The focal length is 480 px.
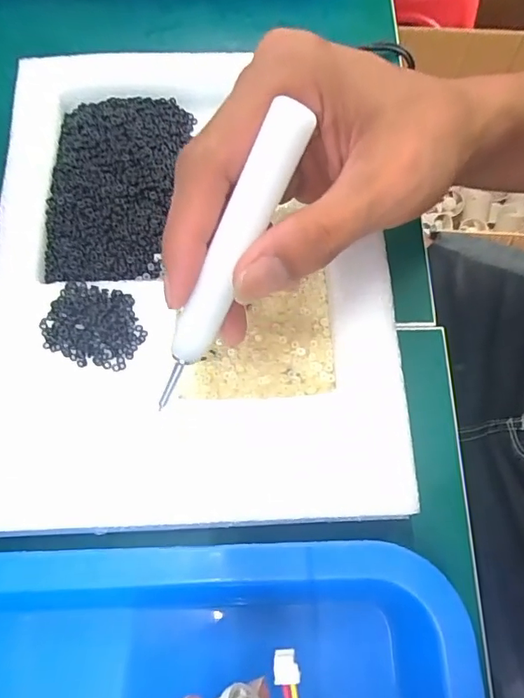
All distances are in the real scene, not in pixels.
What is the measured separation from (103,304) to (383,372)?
0.13 m

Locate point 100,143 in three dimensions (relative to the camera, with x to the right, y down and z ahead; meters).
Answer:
(-0.084, -0.106, 0.256)

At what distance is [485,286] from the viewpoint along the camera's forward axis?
0.45 metres

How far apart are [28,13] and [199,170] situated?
27.1cm

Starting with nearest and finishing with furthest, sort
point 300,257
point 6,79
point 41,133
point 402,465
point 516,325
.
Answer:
point 300,257 → point 402,465 → point 41,133 → point 6,79 → point 516,325

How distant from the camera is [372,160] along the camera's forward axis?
0.554 ft

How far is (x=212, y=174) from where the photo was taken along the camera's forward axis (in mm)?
159

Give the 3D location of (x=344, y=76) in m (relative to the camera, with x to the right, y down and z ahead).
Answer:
(0.028, -0.091, 0.165)

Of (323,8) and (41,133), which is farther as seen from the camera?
(323,8)

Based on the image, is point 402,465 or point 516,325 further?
point 516,325

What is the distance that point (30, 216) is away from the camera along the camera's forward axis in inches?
9.59

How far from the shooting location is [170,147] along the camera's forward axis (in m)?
0.26

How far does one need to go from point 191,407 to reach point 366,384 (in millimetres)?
75

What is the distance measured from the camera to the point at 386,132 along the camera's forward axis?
0.17m

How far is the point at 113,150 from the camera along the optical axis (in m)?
0.26

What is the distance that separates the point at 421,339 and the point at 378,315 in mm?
41

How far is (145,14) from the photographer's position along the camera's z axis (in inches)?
13.19

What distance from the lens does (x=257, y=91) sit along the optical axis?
0.16m

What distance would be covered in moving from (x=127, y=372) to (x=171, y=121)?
0.15 m

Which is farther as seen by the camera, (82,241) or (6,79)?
(6,79)

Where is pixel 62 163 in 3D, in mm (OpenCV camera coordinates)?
(-102, -95, 253)

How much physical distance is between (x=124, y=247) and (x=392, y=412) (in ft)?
0.48

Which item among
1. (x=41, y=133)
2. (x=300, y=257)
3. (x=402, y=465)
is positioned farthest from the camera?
(x=41, y=133)
